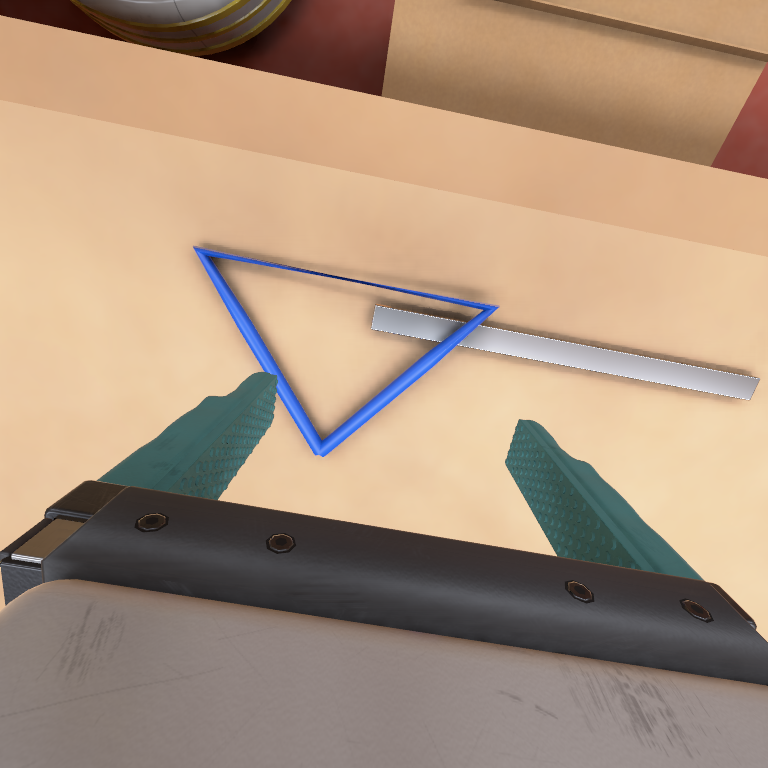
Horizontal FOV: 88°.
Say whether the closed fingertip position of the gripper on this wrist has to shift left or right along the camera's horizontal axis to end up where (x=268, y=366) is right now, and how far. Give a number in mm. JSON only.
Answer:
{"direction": "left", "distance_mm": 80}

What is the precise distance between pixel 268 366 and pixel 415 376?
9.5 centimetres

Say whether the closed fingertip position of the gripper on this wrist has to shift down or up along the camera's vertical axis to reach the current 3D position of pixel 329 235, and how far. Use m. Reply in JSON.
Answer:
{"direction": "up", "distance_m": 0.108}

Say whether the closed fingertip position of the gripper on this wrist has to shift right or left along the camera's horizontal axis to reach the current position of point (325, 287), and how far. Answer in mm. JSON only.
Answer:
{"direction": "left", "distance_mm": 42}

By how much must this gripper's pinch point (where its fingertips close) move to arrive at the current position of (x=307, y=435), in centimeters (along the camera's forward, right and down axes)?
(8.8, -5.7, 1.8)

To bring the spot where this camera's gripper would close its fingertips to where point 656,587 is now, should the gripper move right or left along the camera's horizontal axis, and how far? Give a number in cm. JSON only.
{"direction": "right", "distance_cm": 4.4}

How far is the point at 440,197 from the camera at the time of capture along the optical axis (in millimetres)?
237

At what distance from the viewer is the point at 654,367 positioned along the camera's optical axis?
257mm

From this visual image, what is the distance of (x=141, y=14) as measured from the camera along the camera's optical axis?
2.235 ft

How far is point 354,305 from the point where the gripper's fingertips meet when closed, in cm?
10.1

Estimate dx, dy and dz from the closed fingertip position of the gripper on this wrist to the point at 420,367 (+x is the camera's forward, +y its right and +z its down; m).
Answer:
(0.066, 0.018, -0.027)

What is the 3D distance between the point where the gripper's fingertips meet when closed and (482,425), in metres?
0.115

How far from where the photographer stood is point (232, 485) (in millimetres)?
296

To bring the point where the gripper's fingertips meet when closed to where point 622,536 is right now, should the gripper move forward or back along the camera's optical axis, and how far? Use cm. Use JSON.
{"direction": "back", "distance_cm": 7.9}

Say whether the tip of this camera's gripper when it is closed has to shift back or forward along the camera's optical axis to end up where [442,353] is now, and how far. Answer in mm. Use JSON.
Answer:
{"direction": "forward", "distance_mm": 62}

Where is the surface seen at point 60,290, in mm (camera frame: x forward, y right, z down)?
(256, -207, -60)

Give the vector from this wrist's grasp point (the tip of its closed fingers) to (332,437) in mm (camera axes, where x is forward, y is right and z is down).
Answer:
(88, -40, 20)

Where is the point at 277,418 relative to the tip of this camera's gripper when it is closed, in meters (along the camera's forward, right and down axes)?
(0.095, -0.080, 0.007)
